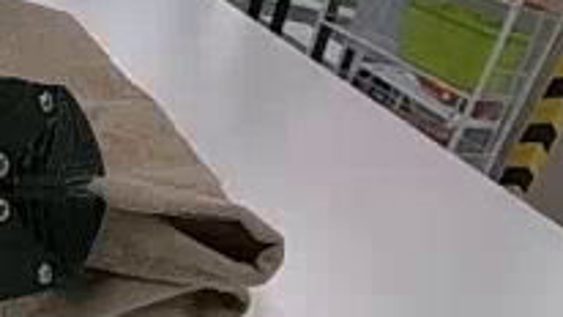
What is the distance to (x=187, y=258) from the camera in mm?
228

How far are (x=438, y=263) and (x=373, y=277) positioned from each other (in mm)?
59

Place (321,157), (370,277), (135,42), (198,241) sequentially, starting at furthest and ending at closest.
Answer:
(135,42), (321,157), (370,277), (198,241)

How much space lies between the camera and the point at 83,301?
0.726 ft

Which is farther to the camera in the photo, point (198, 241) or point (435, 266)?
point (435, 266)

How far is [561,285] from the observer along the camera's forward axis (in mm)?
391

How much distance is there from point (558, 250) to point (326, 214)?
198 mm

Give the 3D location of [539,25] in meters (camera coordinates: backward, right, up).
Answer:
(-1.765, 0.776, 0.397)

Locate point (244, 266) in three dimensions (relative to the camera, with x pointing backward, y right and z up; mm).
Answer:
(-239, -15, -44)

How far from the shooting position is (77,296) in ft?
0.73

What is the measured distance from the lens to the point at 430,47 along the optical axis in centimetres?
177.0

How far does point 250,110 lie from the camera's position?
51.8 cm

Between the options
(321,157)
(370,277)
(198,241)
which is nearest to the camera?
(198,241)

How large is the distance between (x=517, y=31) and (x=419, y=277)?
152.2 centimetres

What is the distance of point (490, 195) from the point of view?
50.8 centimetres

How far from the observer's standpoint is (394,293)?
1.049ft

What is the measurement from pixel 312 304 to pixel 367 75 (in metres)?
2.24

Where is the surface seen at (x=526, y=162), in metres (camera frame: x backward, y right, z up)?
(-2.267, 0.950, -0.017)

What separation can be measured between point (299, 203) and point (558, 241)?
0.23 metres

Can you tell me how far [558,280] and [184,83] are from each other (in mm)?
341

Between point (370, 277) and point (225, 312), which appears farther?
point (370, 277)

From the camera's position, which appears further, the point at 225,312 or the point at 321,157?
the point at 321,157

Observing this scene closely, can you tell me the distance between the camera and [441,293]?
335 millimetres
